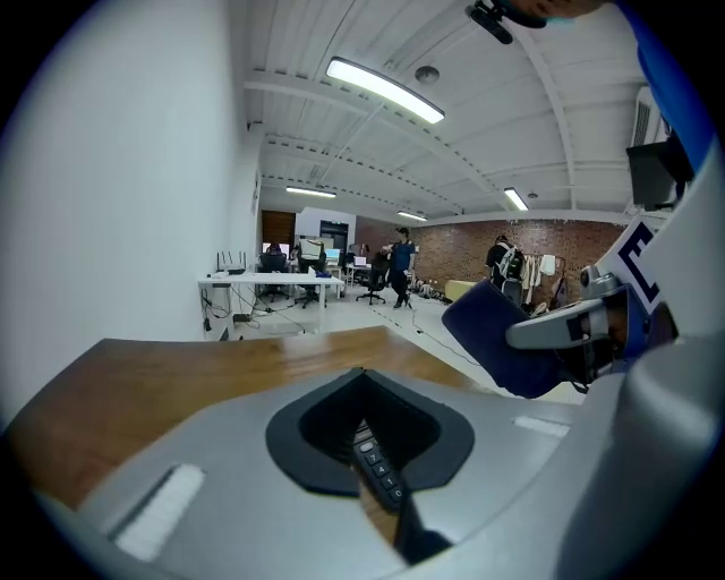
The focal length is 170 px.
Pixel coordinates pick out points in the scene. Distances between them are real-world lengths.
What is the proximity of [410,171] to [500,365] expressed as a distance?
3925mm

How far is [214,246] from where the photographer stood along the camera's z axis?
1346mm

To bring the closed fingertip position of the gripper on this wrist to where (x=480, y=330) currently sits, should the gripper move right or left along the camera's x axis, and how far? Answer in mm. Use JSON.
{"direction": "right", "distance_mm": 121}

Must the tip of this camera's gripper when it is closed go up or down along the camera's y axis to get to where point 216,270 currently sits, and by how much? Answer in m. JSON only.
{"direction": "up", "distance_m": 0.215}

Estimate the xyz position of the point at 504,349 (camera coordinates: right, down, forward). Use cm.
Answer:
(15.0, 6.5, 13.8)

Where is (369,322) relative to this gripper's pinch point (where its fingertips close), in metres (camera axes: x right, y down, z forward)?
(0.160, 0.513, 2.517)

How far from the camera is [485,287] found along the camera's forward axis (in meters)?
0.160

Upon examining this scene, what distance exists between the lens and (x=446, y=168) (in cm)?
269.2

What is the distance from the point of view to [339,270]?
145.72 inches

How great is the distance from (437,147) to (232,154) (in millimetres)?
2772

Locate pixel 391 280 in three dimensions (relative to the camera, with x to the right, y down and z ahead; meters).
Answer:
(0.644, -0.117, 3.363)

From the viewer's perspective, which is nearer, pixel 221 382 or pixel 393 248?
pixel 221 382

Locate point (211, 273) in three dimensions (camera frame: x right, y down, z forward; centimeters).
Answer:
(-135.5, -11.6, 127.4)

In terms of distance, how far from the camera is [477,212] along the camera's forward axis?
172.47 inches

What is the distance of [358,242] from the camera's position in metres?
4.967

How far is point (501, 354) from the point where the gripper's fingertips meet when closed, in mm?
144

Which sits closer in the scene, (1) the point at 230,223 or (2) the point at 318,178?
(1) the point at 230,223

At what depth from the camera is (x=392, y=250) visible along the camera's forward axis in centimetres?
323.6

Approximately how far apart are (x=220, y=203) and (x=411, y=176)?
353.5 centimetres

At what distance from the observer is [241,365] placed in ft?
0.935

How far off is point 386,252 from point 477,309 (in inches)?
133.39

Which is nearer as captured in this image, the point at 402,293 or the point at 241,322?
the point at 241,322

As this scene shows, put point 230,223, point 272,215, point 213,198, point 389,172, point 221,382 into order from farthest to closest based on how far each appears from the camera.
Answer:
1. point 272,215
2. point 389,172
3. point 230,223
4. point 213,198
5. point 221,382

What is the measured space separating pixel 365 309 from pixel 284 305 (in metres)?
1.514

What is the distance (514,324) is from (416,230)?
6731mm

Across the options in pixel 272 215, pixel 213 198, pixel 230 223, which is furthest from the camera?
pixel 272 215

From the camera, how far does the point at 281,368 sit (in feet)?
0.991
